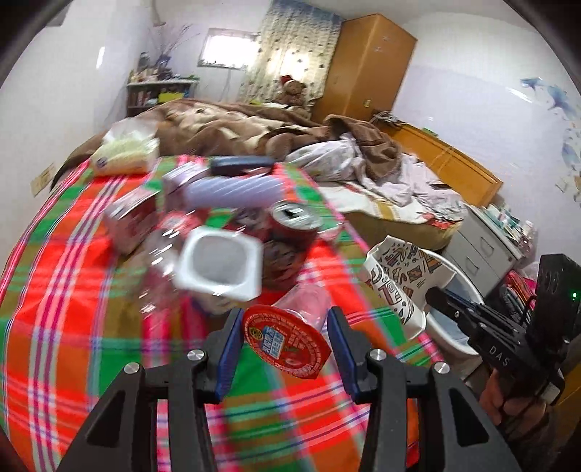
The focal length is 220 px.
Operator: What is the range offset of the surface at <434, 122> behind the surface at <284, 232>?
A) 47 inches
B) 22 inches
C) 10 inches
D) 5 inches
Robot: A
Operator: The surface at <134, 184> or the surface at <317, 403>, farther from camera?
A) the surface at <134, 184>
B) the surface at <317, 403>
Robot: A
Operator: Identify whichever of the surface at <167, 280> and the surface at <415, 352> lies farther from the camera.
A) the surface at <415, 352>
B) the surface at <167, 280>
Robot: A
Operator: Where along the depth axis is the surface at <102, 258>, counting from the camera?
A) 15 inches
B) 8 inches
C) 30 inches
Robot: B
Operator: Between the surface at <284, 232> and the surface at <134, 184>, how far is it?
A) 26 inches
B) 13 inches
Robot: B
